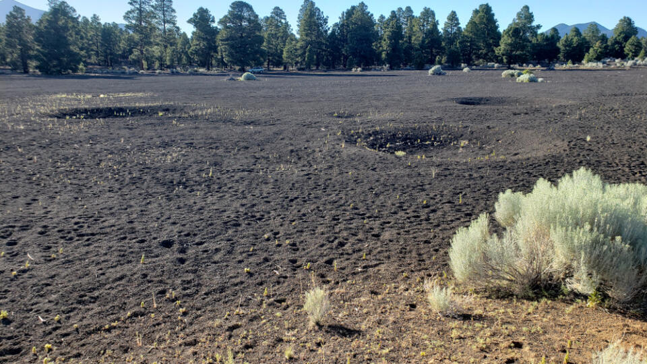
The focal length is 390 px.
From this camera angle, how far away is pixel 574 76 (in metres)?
34.9

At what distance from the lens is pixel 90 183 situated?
25.0ft

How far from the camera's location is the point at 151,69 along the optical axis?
7194cm

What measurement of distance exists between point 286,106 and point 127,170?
36.2ft

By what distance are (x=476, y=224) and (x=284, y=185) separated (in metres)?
4.35

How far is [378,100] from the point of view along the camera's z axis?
66.4ft

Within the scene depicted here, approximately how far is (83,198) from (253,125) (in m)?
7.78

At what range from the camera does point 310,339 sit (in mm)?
3182

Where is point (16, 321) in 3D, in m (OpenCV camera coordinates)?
(-2.78, 1.26, 3.52)

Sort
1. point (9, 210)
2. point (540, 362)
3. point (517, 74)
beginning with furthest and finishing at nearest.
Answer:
point (517, 74) → point (9, 210) → point (540, 362)

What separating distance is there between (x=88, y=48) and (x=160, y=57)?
12084 mm

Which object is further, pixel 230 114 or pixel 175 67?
pixel 175 67

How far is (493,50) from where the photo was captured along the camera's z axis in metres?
68.9

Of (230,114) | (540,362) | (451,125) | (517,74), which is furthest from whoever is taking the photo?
(517,74)

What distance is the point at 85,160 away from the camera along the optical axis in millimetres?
9172

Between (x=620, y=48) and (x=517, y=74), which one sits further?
(x=620, y=48)

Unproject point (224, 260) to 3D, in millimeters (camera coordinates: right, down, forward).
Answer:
(-1203, 956, 4734)

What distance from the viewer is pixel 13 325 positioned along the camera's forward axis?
11.3ft

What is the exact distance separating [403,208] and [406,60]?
6910cm

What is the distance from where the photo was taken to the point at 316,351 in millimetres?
3023

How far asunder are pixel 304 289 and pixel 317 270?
1.43ft

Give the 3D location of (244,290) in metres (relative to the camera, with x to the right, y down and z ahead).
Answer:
(-0.82, 1.14, 4.07)

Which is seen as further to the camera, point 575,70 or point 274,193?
point 575,70
